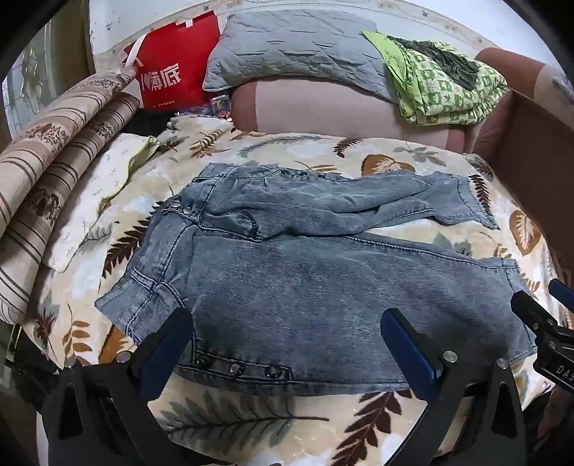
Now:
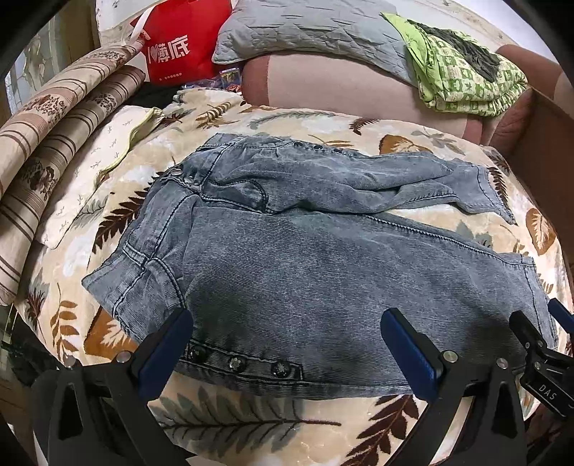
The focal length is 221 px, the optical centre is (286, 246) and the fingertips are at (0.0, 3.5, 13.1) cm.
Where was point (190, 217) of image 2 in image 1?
[191, 246]
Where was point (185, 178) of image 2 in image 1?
[184, 209]
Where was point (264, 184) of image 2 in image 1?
[254, 214]
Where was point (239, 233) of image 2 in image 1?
[234, 259]
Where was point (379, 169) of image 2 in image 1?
[359, 191]
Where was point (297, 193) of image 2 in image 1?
[283, 221]
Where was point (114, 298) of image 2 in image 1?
[127, 318]
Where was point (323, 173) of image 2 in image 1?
[305, 201]
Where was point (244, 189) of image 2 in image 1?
[237, 219]
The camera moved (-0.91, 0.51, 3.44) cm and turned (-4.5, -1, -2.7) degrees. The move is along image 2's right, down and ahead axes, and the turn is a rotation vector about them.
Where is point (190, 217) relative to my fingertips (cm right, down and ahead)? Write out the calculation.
Same point in image 1: (191, 246)
Lens distortion: small
With the camera's turn undone = (191, 246) rotated by (4.5, 1, 2.7) degrees = (196, 224)
Parallax in y = 224 − 217 = 7 px, too small to triangulate
Estimated depth ≈ 20.7 cm
Right of the camera ≈ -9.6 cm
Down from the camera ≈ -2.9 cm
Offset = (right, down, depth) − fingertips = (-9.6, -2.9, 20.7) − (0.0, 3.5, 13.1) = (-9.6, -6.4, 7.6) cm
Between the fingers? no
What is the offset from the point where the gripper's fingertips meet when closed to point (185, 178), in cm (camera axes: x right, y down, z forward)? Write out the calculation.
Same point in image 1: (184, 209)
Lens distortion: too large to triangulate
Estimated depth ≈ 25.6 cm
Right of the camera ≈ -13.1 cm
Down from the camera ≈ -8.9 cm
Offset = (right, down, depth) − fingertips = (-13.1, -8.9, 25.6) − (0.0, 3.5, 13.1) = (-13.1, -12.4, 12.5) cm
Between the fingers? no
